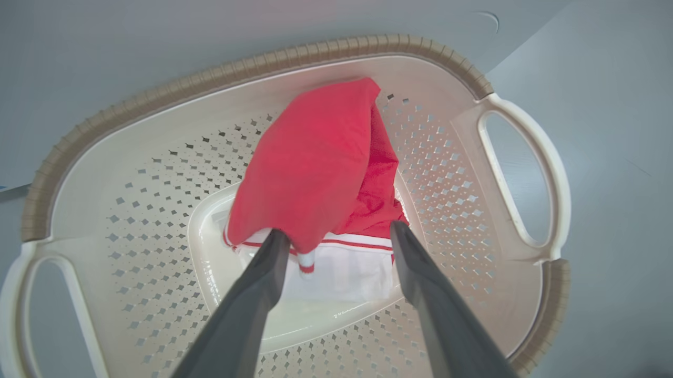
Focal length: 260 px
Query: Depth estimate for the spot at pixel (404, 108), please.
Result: Around 17.6 cm.
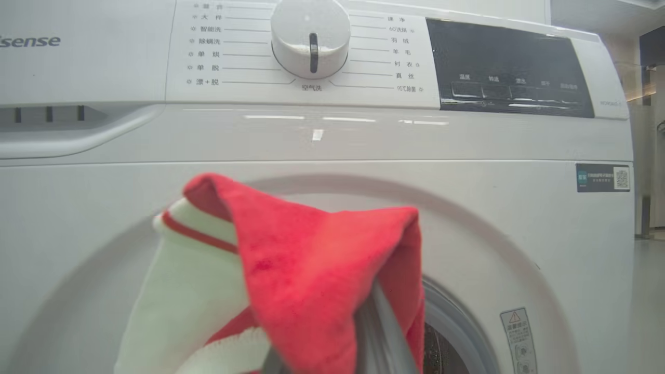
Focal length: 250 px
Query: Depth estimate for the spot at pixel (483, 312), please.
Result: Around 20.7 cm.
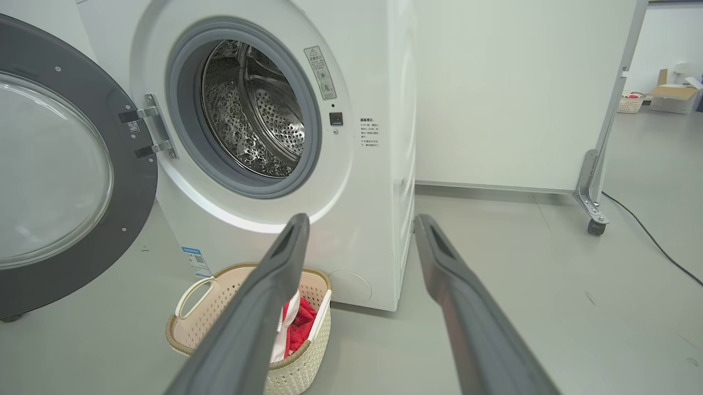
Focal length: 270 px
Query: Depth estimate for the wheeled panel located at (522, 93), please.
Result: Around 87.3 cm.
